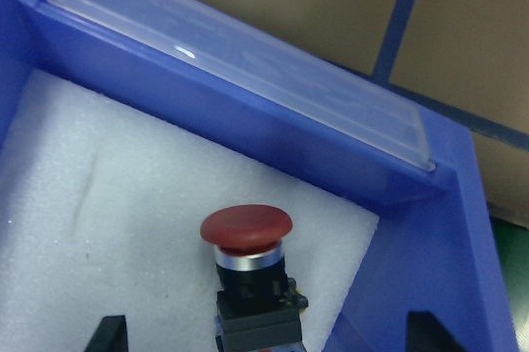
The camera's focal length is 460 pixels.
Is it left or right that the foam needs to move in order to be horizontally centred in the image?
right
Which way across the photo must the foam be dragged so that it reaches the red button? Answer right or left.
right
